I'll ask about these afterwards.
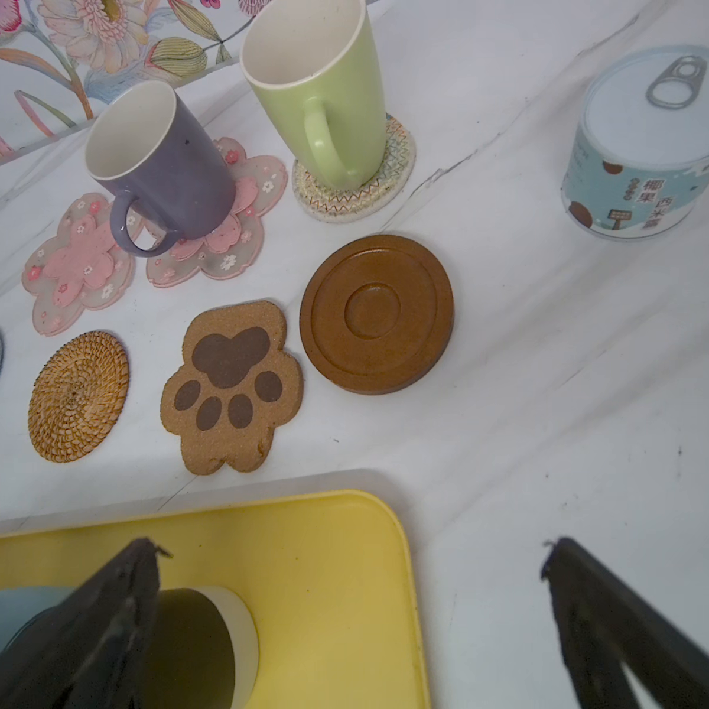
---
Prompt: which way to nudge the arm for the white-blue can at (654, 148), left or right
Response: Right!

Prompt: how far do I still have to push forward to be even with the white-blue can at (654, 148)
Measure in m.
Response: 0.15 meters or so.

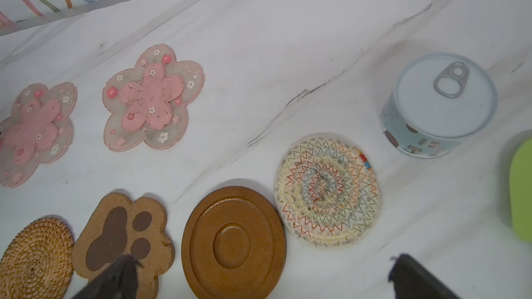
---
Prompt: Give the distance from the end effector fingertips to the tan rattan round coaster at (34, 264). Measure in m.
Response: roughly 0.36 meters

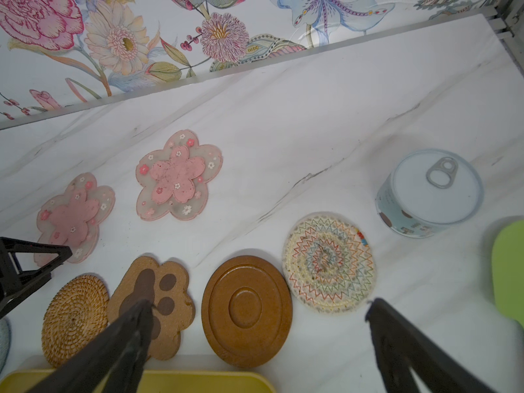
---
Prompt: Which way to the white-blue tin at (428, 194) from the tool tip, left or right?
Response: Looks like right.

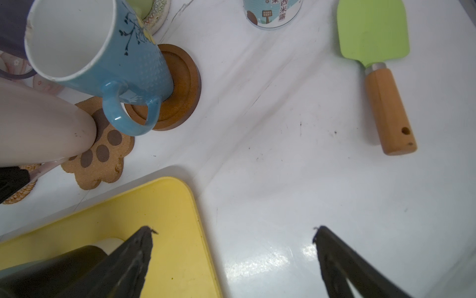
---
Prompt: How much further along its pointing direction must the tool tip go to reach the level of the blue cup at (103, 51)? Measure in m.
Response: I'd say 0.07 meters.

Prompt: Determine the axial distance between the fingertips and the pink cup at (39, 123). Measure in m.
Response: 0.09 meters ahead.

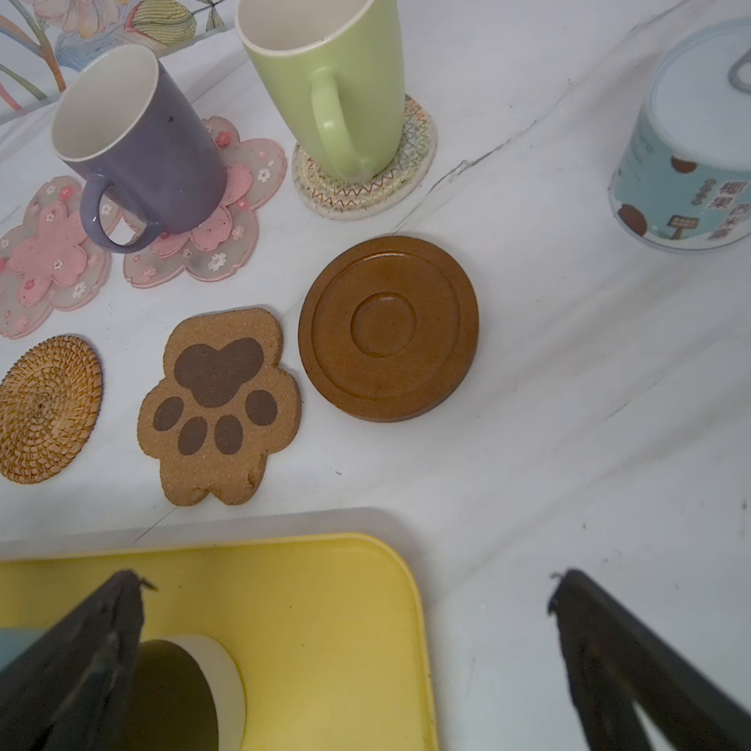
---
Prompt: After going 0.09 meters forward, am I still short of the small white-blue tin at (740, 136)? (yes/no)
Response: yes

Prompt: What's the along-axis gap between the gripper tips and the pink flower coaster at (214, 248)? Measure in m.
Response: 0.26 meters forward.

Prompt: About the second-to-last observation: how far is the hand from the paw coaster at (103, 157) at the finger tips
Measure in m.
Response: It measures 0.22 meters.

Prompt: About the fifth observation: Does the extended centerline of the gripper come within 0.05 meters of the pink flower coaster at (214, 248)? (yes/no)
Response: no

